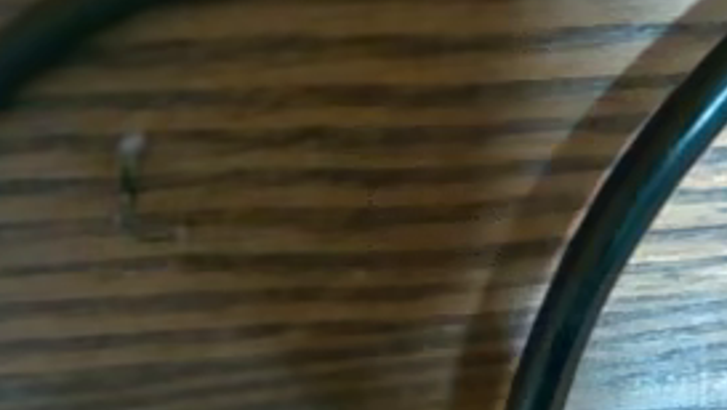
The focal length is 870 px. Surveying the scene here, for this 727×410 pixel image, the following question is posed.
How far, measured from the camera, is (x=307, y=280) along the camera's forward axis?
0.272ft

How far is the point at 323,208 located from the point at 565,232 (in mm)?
22

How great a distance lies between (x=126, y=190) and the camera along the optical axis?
0.080 m

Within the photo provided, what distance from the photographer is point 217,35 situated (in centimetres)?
7.5

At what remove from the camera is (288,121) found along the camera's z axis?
7.7cm

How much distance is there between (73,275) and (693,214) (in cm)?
5.8

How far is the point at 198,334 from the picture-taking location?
0.282 feet

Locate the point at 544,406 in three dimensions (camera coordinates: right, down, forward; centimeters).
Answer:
(1.8, 2.0, 8.3)

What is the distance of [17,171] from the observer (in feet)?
0.266

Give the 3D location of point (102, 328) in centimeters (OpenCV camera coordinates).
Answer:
(-2.4, 1.2, 8.6)

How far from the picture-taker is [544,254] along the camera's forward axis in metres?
0.080

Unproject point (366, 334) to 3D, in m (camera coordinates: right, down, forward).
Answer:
(0.001, 0.013, 0.085)

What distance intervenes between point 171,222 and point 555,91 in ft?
0.119

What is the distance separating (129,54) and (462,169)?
0.029 metres

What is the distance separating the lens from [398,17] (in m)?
0.073

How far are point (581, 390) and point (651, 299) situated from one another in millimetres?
12

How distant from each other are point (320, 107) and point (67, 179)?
23 mm

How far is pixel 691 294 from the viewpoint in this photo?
0.081 metres
